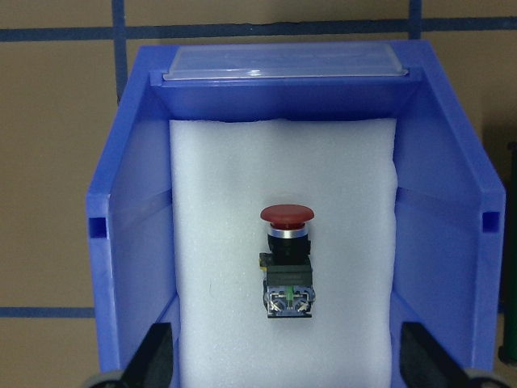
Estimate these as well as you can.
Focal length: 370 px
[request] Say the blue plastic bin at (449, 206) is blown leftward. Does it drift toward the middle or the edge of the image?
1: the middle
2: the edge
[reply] 1: the middle
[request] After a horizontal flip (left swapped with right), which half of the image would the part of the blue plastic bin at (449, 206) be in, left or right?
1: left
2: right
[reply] 1: left
